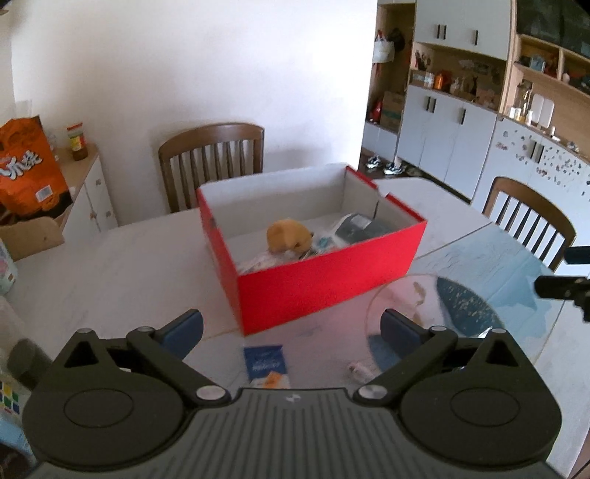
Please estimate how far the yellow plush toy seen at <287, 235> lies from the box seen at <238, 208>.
Approx. 123 millimeters.
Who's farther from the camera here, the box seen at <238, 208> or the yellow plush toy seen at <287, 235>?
The box.
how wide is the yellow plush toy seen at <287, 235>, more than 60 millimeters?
No.
